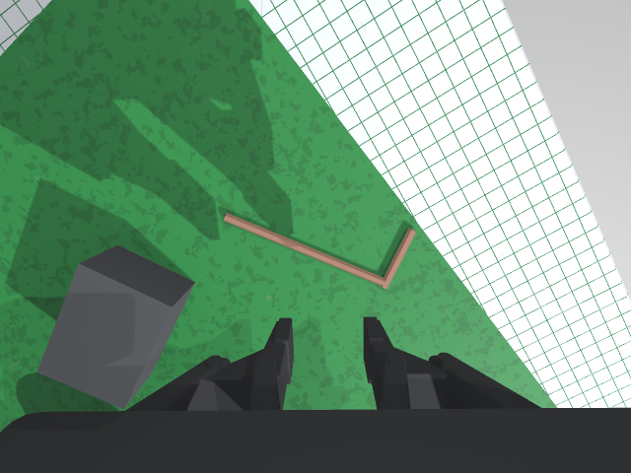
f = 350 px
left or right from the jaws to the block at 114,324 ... Left
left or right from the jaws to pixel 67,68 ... Left
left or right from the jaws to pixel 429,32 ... Right
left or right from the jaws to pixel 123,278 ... Left
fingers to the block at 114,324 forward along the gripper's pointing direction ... 0.7 centimeters
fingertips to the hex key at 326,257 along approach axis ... 3.3 centimeters
